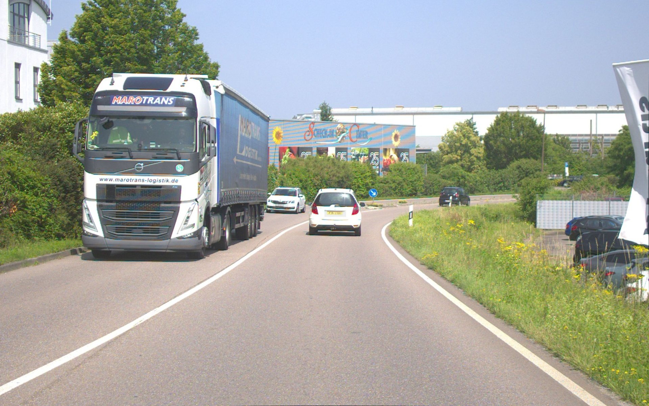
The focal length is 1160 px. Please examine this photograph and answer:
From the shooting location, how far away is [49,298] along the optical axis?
16.1 meters

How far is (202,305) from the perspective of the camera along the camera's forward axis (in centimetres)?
1498

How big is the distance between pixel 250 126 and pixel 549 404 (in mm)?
23167

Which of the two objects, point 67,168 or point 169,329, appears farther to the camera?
point 67,168

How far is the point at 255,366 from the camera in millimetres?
9948

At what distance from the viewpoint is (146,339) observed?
38.1 ft

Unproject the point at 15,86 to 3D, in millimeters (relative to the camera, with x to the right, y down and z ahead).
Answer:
(-17767, -6467, 66978)

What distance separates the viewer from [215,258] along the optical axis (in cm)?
2478

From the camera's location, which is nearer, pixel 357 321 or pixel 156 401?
pixel 156 401

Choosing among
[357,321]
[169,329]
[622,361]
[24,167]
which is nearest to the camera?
[622,361]

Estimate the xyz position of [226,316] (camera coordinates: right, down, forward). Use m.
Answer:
(-1.13, 1.38, 13.75)

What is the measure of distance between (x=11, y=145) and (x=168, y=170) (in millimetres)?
6244

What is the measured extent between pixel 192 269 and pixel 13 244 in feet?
16.2

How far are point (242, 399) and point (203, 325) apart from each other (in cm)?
448

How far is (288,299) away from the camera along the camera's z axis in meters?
16.0

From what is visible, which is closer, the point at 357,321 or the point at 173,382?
the point at 173,382

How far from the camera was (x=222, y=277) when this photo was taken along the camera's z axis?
19464 mm

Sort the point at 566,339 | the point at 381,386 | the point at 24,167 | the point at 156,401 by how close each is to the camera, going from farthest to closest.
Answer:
the point at 24,167, the point at 566,339, the point at 381,386, the point at 156,401

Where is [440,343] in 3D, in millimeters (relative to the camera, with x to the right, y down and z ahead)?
(1176, 1426, 11533)

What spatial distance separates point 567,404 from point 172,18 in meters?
41.1

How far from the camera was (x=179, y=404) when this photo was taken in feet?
26.5

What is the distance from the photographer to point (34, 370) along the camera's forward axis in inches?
381

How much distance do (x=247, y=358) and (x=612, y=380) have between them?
326 centimetres
